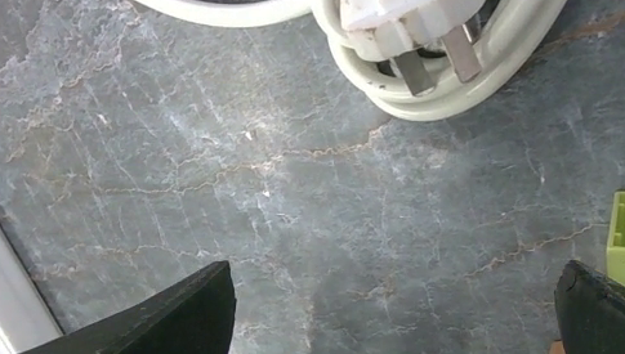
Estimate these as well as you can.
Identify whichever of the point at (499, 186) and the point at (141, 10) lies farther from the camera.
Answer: the point at (141, 10)
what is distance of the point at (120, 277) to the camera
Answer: 0.30 metres
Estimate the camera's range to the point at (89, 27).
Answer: 0.23 metres
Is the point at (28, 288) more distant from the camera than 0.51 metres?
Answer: no
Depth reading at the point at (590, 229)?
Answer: 0.16 metres
